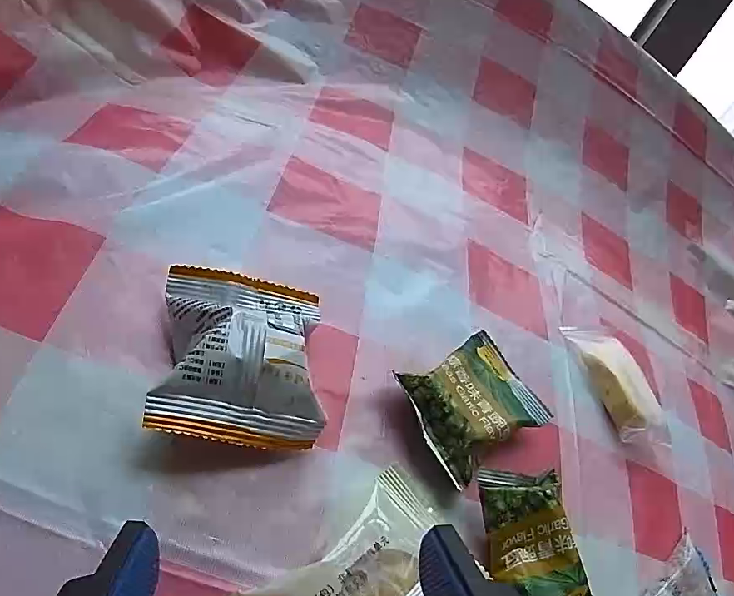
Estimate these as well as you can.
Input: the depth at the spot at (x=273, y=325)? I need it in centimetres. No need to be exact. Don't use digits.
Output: seventeen centimetres
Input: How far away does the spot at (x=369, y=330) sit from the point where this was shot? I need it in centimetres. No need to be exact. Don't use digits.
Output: twenty-two centimetres
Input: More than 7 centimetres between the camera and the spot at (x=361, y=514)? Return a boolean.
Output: true
